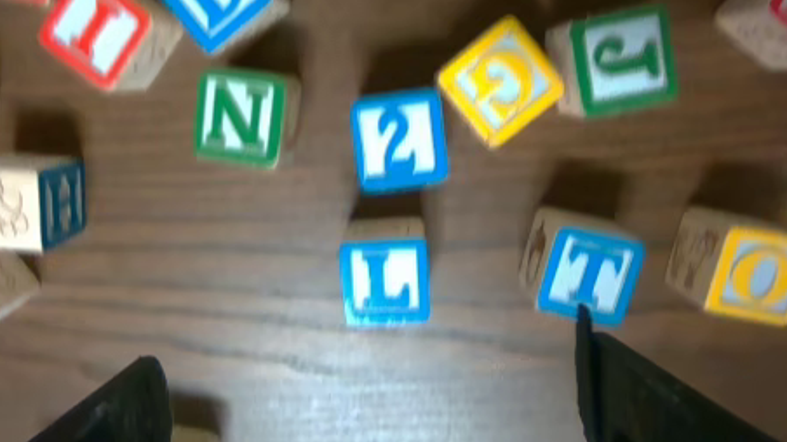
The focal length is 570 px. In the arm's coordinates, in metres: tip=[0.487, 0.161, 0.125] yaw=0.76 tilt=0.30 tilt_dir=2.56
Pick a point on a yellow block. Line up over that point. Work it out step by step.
Yellow block: pixel (756, 246)
Spot straight below the gripper: (380, 251)
Gap right in the image ~ 0.124 m
Gap up in the image ~ 0.004 m
Image right, in the arm's axes = (cos(yaw), sin(yaw)) = (cos(0.76), sin(0.76)) = (0.725, 0.689)
Image up, in the arm's axes = (-sin(yaw), cos(yaw)) = (-0.689, 0.725)
Move = gap right * image right + gap up * image up = 0.124 * (0.725, 0.689) + 0.004 * (-0.689, 0.725) = (0.087, 0.088) m
New position = tip + move = (0.487, 0.161) + (0.087, 0.088) = (0.574, 0.249) m
Distance to move = sqrt(0.087**2 + 0.088**2) = 0.124 m
Lined up before the move (within 0.02 m)? 0.124 >= 0.02, so no
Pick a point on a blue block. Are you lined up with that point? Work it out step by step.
Blue block: pixel (385, 267)
Spot straight below the gripper: (380, 251)
Gap right in the image ~ 0.002 m
Gap up in the image ~ -0.006 m
Image right, in the arm's axes = (cos(yaw), sin(yaw)) = (cos(0.76), sin(0.76)) = (0.725, 0.689)
Image up, in the arm's axes = (-sin(yaw), cos(yaw)) = (-0.689, 0.725)
Move = gap right * image right + gap up * image up = 0.002 * (0.725, 0.689) + (-0.006) * (-0.689, 0.725) = (0.006, -0.003) m
New position = tip + move = (0.487, 0.161) + (0.006, -0.003) = (0.493, 0.158) m
Distance to move = sqrt(0.006**2 + (-0.003)**2) = 0.007 m
Lined up (within 0.02 m)? 0.007 < 0.02, so yes
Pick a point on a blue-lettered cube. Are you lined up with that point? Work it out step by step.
Blue-lettered cube: pixel (396, 119)
Spot straight below the gripper: (380, 251)
Gap right in the image ~ 0.005 m
Gap up in the image ~ 0.045 m
Image right, in the arm's axes = (cos(yaw), sin(yaw)) = (cos(0.76), sin(0.76)) = (0.725, 0.689)
Image up, in the arm's axes = (-sin(yaw), cos(yaw)) = (-0.689, 0.725)
Move = gap right * image right + gap up * image up = 0.005 * (0.725, 0.689) + 0.045 * (-0.689, 0.725) = (-0.027, 0.036) m
New position = tip + move = (0.487, 0.161) + (-0.027, 0.036) = (0.460, 0.197) m
Distance to move = sqrt((-0.027)**2 + 0.036**2) = 0.045 m
Lined up (within 0.02 m)? 0.045 >= 0.02, so no
